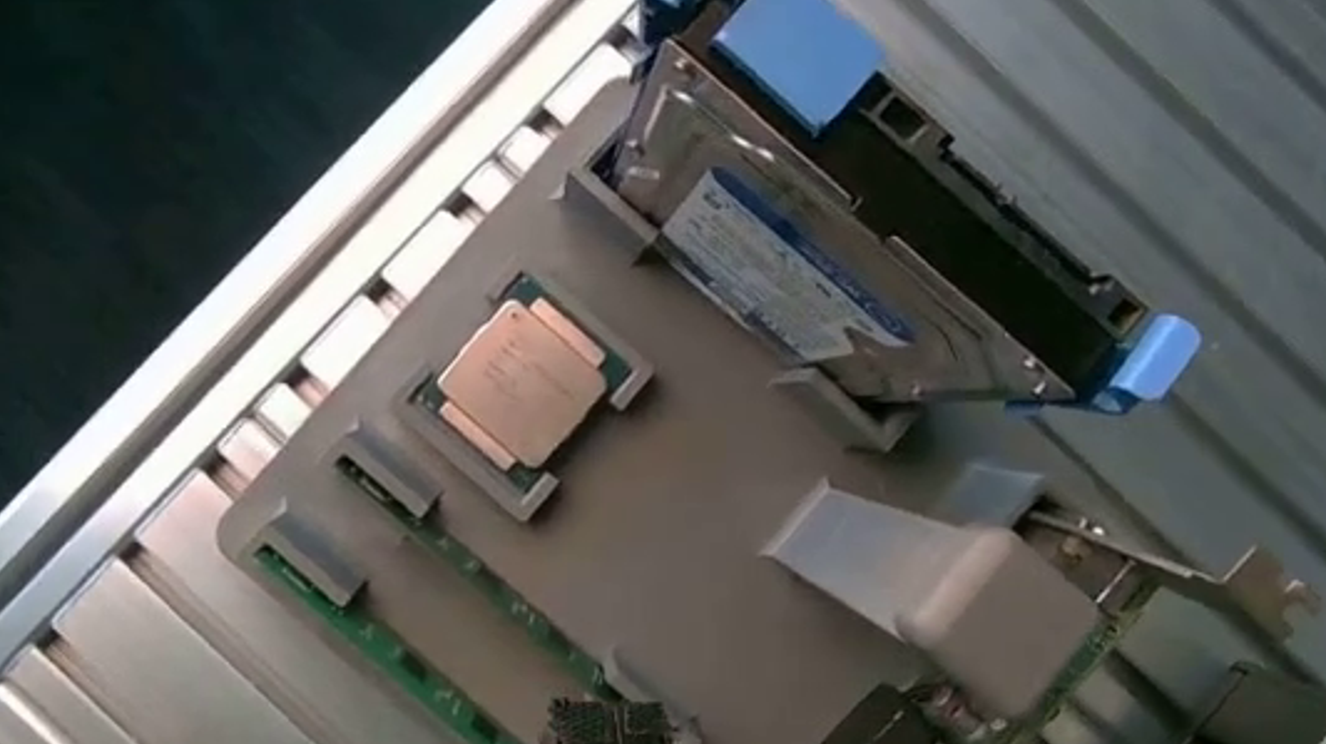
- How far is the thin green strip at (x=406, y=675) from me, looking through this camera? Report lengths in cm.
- 29.7 centimetres
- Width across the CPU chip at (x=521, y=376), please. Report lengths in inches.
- 1.9 inches
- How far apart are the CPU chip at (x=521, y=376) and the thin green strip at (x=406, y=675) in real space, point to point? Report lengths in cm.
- 9.7 centimetres
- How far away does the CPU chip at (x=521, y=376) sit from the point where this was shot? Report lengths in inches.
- 12.2 inches
